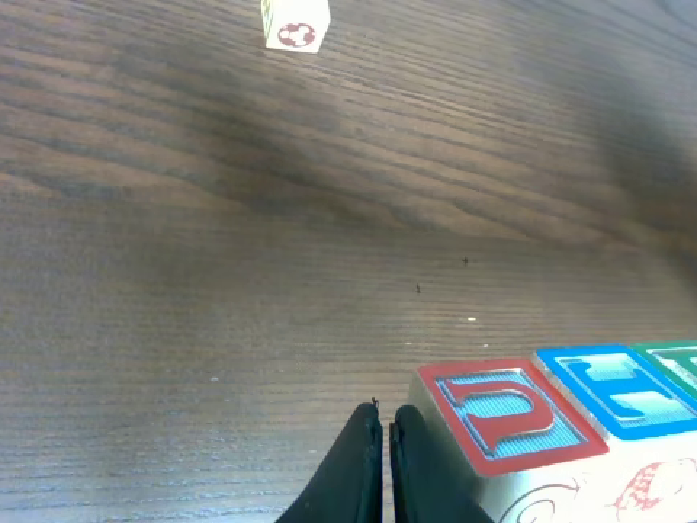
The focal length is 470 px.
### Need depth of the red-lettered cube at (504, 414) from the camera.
Close to 9.1 cm.

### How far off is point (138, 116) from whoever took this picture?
23.9 cm or so.

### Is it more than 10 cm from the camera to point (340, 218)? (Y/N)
Y.

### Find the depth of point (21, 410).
Point (21, 410) sits about 19.8 cm away.

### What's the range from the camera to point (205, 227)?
Roughly 23.7 cm.

